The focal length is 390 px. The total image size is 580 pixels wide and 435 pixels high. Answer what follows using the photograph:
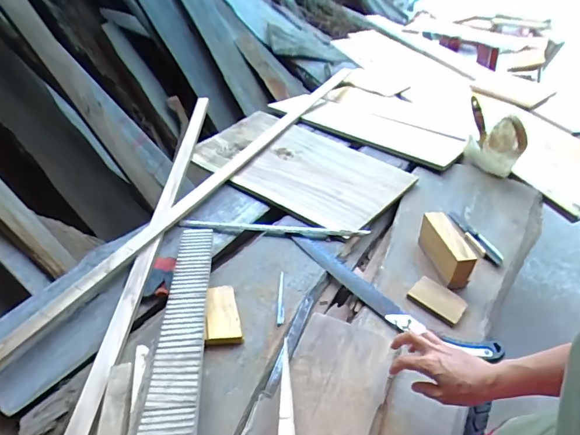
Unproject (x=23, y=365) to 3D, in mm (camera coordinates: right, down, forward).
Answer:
(-474, 264, 701)

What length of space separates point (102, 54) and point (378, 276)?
1.383m

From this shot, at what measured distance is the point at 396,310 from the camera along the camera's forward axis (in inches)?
29.39

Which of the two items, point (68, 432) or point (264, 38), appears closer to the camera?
point (68, 432)

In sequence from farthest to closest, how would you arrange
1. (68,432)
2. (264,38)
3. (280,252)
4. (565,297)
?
(264,38) → (565,297) → (280,252) → (68,432)

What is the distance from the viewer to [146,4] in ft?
5.003

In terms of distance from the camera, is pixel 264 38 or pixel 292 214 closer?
pixel 292 214

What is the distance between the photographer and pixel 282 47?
2151 mm

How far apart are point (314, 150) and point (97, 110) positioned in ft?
2.205

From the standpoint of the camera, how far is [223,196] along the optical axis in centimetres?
103.2

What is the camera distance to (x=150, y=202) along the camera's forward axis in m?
1.375

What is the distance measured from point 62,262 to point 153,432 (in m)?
0.817

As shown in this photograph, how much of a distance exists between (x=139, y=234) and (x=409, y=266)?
1.966 feet

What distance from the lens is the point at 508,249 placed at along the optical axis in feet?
2.865

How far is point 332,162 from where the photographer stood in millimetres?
1091

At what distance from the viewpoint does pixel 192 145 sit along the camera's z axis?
44.26 inches

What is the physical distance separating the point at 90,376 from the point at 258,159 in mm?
683

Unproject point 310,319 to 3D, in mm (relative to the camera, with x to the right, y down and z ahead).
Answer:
(38, 187, 725)

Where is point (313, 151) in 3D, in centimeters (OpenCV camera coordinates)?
(6.8, -19.3, 116.3)

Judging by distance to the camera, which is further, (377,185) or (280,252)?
(377,185)

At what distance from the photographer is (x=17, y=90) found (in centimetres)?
122.9

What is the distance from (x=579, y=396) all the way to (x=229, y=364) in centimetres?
55.6

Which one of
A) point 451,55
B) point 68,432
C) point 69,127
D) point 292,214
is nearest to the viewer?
point 68,432
